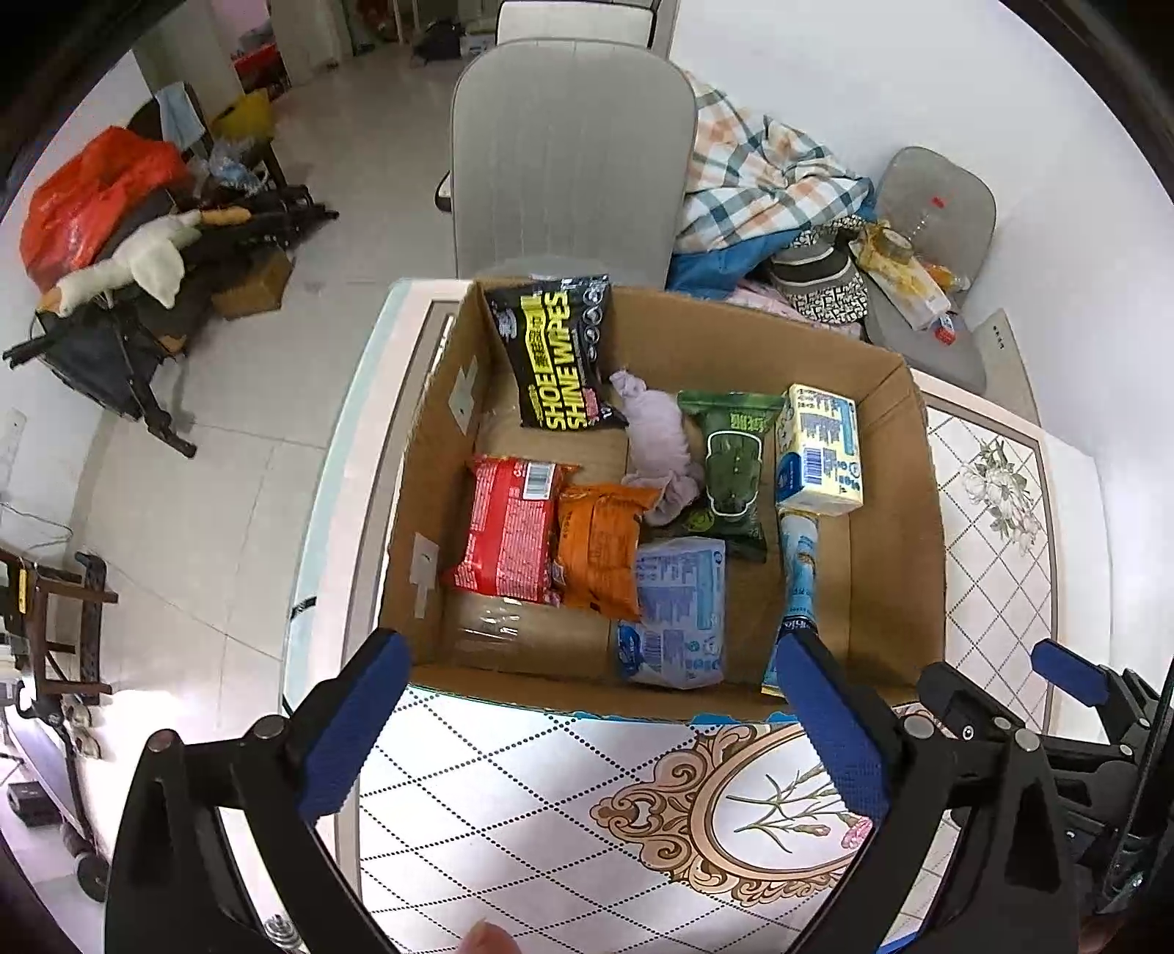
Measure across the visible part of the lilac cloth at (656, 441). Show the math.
True size ≈ 9.9 cm
Endpoints: (650, 389), (667, 523)
Size in the image = √((667 - 650)² + (523 - 389)²) = 135 px
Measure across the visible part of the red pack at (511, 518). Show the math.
True size ≈ 9.3 cm
Endpoints: (501, 596), (520, 458)
Size in the image = √((520 - 501)² + (596 - 458)²) = 139 px
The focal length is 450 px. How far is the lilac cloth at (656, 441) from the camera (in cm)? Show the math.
Distance from the camera = focal length × true size / size in the image = 450 × 9.9 / 135 = 33.0 cm
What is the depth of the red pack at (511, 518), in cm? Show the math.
Distance from the camera = focal length × true size / size in the image = 450 × 9.3 / 139 = 30.1 cm
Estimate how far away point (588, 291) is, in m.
0.263
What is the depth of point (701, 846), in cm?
26.9
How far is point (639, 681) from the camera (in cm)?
28.2
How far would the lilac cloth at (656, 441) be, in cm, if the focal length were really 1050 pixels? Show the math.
Distance from the camera = focal length × true size / size in the image = 1050 × 9.9 / 135 = 77.0 cm
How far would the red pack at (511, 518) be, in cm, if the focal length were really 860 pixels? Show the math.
Distance from the camera = focal length × true size / size in the image = 860 × 9.3 / 139 = 57.5 cm
